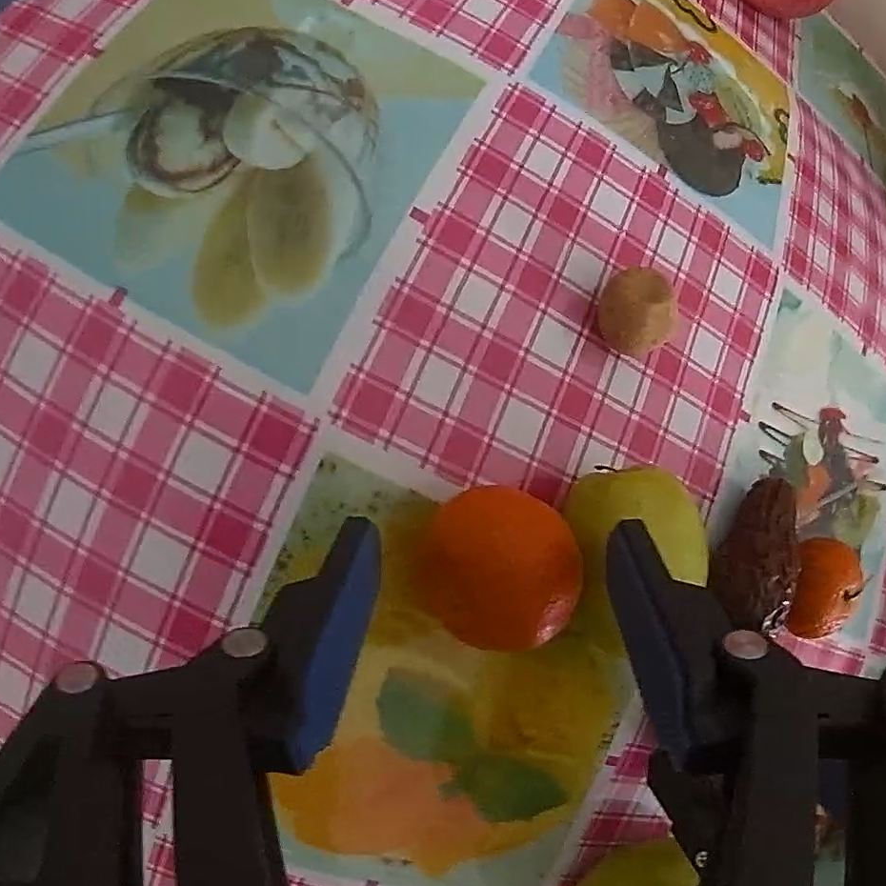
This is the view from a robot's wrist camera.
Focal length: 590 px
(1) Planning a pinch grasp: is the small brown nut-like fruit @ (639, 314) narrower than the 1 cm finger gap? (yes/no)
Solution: no
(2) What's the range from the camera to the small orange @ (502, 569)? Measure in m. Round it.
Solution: 0.12
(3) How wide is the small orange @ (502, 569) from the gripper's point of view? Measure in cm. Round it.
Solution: 4
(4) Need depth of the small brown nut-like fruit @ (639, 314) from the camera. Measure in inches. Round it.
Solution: 6
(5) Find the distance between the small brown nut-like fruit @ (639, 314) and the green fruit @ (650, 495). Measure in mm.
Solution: 51
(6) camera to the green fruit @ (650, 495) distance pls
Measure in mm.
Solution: 134
